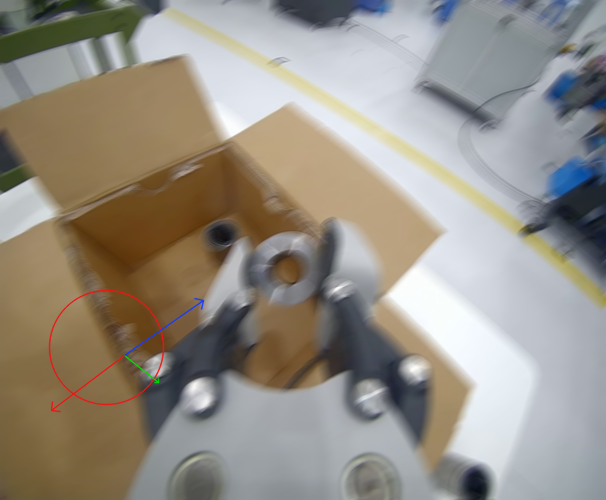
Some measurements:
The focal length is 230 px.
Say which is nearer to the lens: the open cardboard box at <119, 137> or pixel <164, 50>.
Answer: open cardboard box at <119, 137>
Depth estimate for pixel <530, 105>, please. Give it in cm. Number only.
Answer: 284
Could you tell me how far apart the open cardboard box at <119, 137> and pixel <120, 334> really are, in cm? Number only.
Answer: 23
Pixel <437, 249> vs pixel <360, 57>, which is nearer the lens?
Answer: pixel <437, 249>
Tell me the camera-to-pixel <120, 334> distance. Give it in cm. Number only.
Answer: 21
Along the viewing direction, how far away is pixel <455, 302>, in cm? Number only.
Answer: 43
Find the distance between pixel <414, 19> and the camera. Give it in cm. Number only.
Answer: 395
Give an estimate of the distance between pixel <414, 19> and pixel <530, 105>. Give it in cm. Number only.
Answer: 279
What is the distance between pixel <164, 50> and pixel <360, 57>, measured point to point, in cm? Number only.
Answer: 222
